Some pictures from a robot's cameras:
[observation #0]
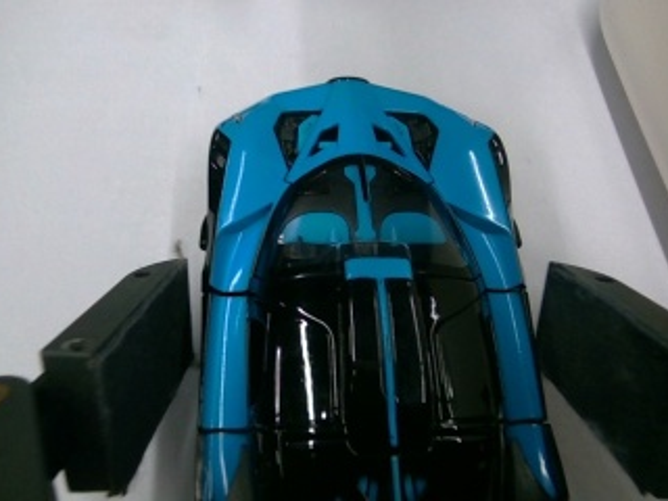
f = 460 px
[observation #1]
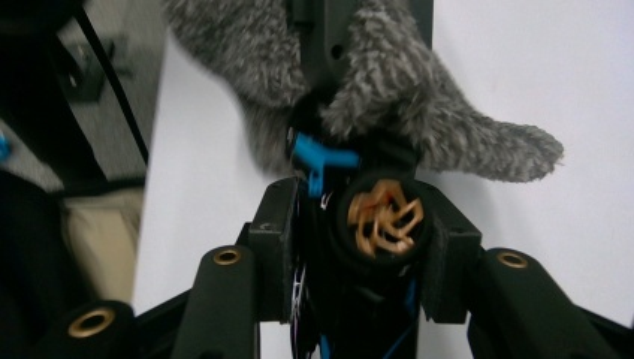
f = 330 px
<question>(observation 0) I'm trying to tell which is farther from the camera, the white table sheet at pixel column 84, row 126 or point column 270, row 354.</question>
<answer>The white table sheet at pixel column 84, row 126, it's more distant.</answer>
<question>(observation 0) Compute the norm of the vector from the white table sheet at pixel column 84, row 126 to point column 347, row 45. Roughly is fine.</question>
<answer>Close to 8 cm.</answer>
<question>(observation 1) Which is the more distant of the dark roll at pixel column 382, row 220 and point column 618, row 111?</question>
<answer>That would be point column 618, row 111.</answer>
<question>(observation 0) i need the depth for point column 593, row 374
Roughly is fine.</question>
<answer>Close to 8 cm.</answer>
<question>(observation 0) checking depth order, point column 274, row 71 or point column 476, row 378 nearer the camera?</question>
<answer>That's point column 476, row 378.</answer>
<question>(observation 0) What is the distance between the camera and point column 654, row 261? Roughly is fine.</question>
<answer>The depth is 12 cm.</answer>
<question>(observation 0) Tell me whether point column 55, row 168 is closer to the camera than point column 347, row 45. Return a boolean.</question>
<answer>True</answer>
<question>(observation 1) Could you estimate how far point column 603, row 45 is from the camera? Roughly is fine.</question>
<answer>Looks like 28 cm.</answer>
